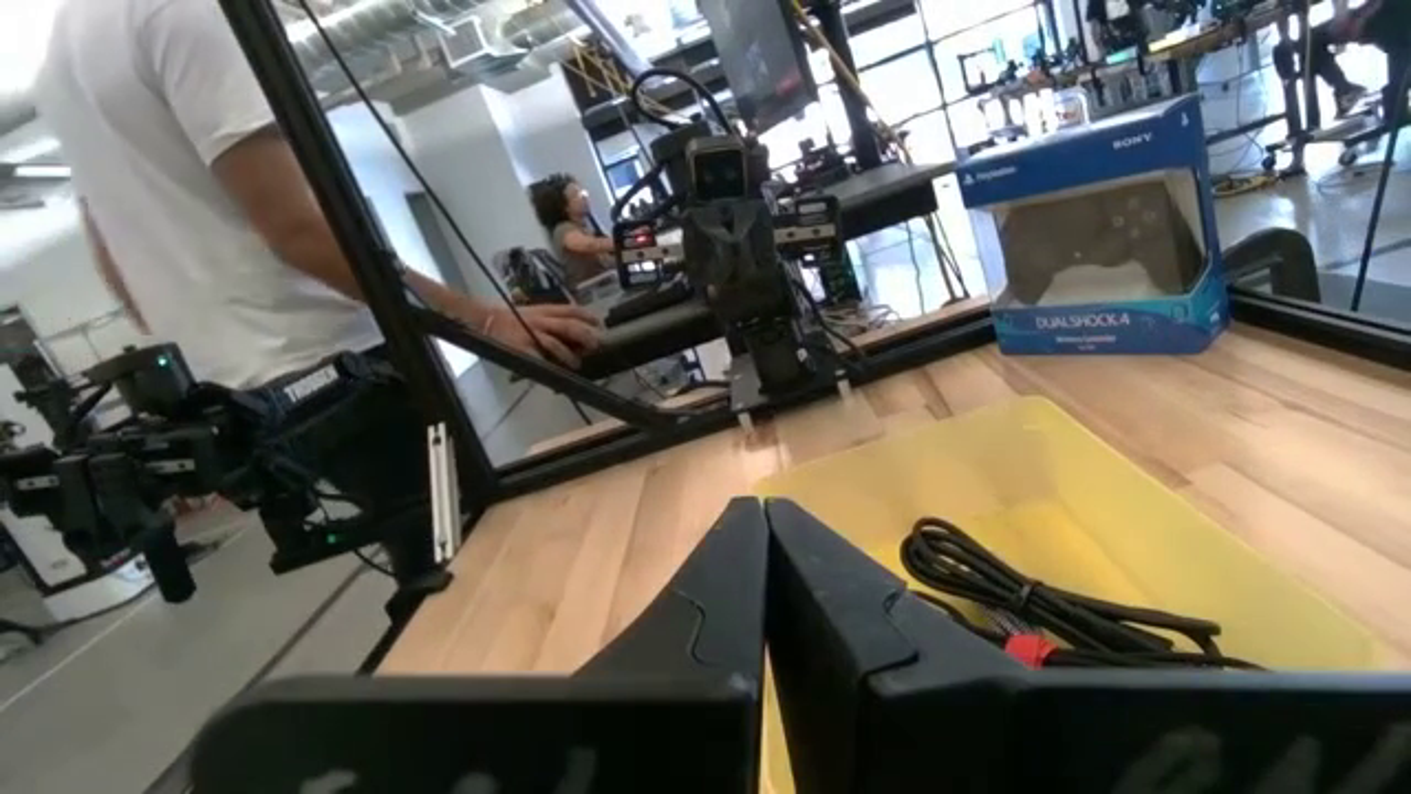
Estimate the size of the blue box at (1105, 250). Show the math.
Actual size ~ 18.7 cm
Opposite edges: (1075, 128), (1131, 351)
Size in the image = sqrt((1131 - 1075)**2 + (351 - 128)**2) = 230 px
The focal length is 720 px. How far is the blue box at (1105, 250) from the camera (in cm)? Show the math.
Depth = focal length * actual size / size in the image = 720 * 18.7 / 230 = 58.5 cm
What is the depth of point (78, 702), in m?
2.843
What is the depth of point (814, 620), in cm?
7.4
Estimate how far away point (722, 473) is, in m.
0.664
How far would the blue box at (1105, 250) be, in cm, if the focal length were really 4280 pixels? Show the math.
Depth = focal length * actual size / size in the image = 4280 * 18.7 / 230 = 348.0 cm
